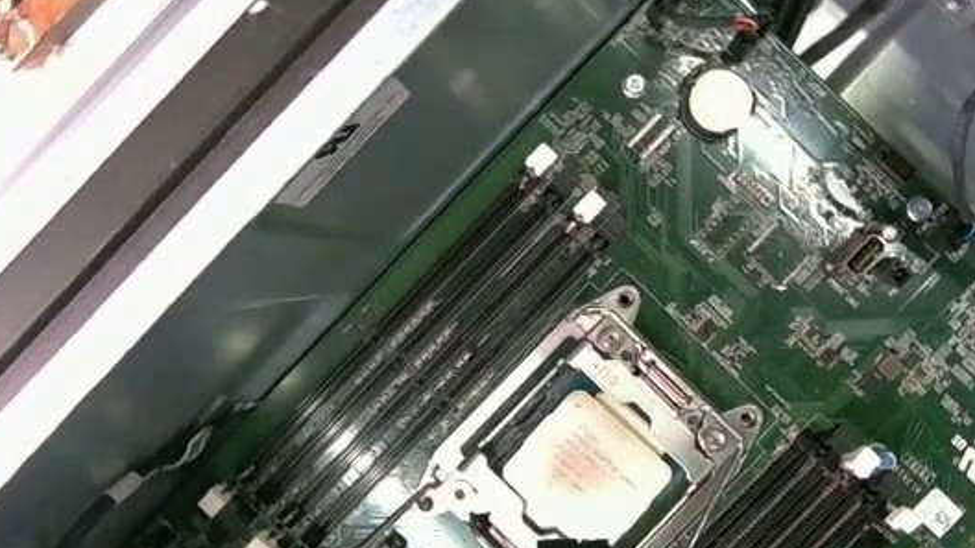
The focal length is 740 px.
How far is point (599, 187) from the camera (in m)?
0.23
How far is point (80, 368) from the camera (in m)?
0.09
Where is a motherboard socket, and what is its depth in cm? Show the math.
Position in the image: (584, 462)
Edges: (508, 376), (673, 538)
Apparent size = sqrt((673 - 508)**2 + (538 - 376)**2) = 231 px
Physical size ~ 7.5 cm
Depth = focal length * physical size / apparent size = 740 * 7.5 / 231 = 24.0 cm
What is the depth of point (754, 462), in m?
0.24
